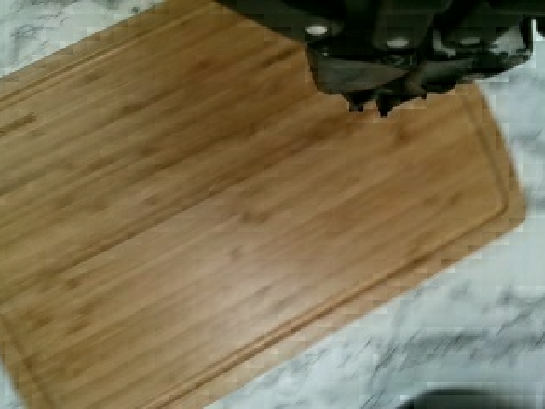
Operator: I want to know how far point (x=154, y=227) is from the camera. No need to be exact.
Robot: 40 cm
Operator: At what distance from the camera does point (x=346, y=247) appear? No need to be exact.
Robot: 41 cm
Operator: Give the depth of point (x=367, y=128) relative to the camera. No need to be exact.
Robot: 42 cm
